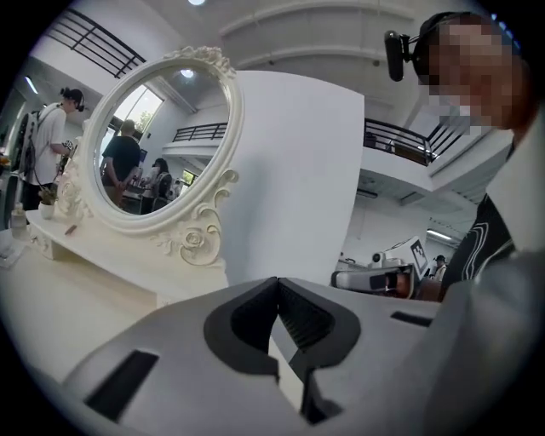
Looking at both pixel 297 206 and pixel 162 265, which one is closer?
pixel 162 265

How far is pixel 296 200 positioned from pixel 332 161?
27.1cm

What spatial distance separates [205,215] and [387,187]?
3.707 m

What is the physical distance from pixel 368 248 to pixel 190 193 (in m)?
3.729

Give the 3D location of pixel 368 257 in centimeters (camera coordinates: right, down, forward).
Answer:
(240.0, 104.6, 276.6)

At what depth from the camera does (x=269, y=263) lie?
23.68 inches

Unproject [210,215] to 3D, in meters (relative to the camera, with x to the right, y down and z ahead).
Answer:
(-0.187, -0.005, 0.357)

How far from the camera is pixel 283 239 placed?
1.966 ft

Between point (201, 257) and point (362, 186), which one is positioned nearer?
point (201, 257)

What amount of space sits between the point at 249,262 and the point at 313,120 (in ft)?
2.943

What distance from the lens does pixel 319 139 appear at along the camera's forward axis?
0.619 metres

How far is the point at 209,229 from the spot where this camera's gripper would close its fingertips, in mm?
321

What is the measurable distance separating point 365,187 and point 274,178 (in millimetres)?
3212

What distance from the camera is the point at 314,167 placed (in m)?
0.606

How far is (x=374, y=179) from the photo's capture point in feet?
7.069

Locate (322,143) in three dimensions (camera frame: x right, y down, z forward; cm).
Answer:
(25.9, -39.3, 61.1)

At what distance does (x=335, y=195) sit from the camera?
554 mm

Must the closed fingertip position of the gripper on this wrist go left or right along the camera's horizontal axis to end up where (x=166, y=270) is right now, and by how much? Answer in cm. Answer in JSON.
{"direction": "left", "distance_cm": 30.0}

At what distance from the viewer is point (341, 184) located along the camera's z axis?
1.813 feet

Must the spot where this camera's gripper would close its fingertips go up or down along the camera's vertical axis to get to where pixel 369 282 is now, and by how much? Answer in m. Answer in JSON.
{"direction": "down", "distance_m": 0.034}

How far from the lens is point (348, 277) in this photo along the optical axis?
152 mm

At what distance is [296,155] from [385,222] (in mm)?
3569

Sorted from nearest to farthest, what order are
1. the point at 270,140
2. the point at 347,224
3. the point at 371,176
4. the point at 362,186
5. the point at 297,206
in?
the point at 347,224 → the point at 297,206 → the point at 270,140 → the point at 371,176 → the point at 362,186

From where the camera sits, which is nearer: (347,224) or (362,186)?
(347,224)

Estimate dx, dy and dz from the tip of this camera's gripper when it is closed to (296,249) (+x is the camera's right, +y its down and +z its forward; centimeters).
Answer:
(9.6, 9.5, 46.3)

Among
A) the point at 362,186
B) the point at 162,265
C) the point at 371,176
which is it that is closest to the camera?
the point at 162,265

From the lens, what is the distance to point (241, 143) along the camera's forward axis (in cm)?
79.9
